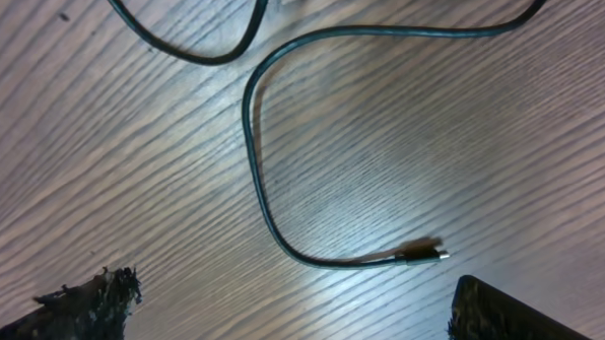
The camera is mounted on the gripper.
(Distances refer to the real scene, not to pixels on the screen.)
Checking: how far is the spot at (395, 218) from the spot at (524, 100)? Round it. Answer in a sentence.
Answer:
My estimate is 0.11 metres.
Estimate how far the spot at (505, 5) lies from the spot at (361, 171) in the physical scene. Round it. Tell me briefly.
Answer:
Looks like 0.12 metres.
Say how far the spot at (58, 204) is from the spot at (370, 191). Round it. Tell me briefly.
Answer:
Around 0.22 metres.
Depth of the spot at (395, 218) from the viewer? Round it. Tell me briefly.
Answer:
0.23 metres, roughly.
